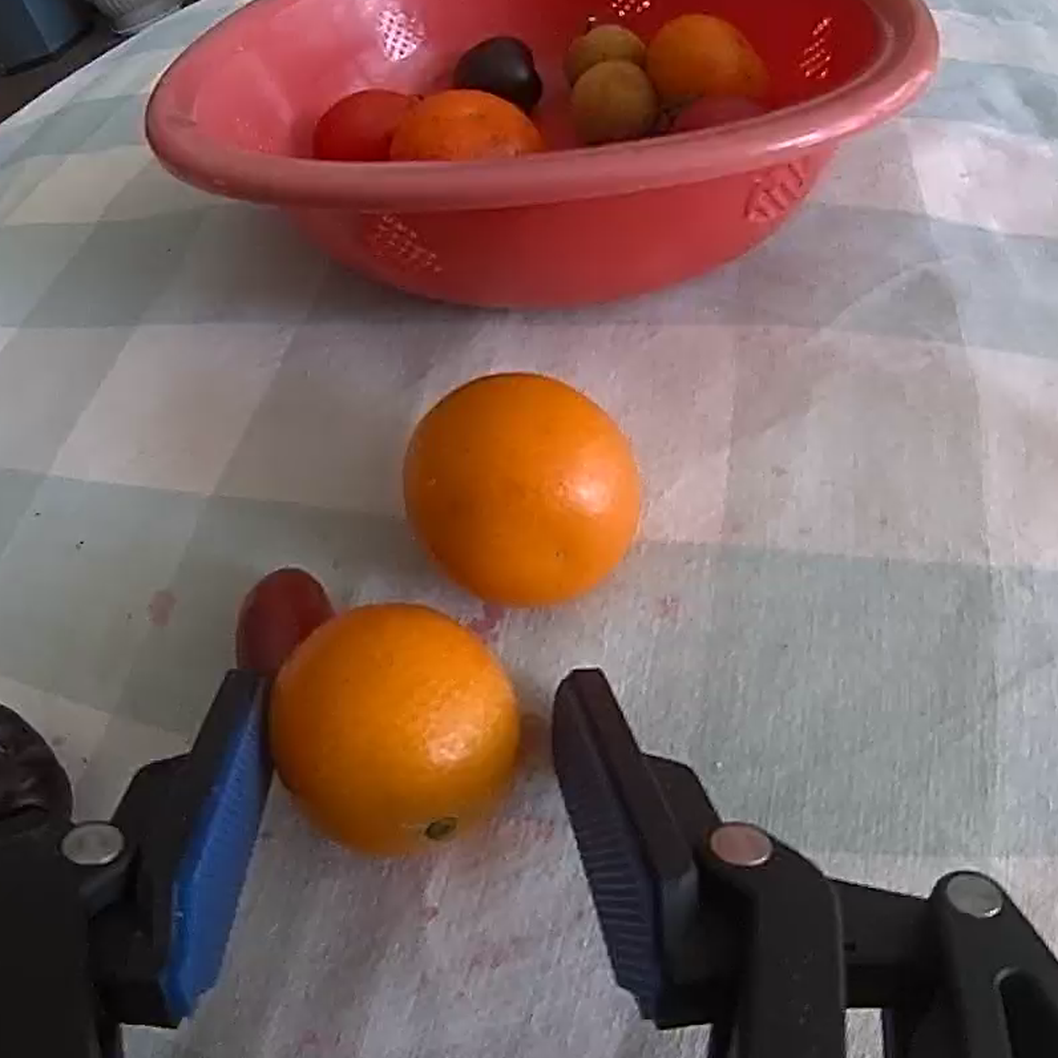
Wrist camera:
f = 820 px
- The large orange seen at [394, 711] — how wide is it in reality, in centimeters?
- 3.4 cm
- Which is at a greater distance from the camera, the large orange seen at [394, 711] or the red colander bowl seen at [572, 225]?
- The red colander bowl
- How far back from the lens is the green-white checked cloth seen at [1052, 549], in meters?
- 0.116 m
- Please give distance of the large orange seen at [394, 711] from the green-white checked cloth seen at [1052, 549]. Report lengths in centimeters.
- 12.3 cm
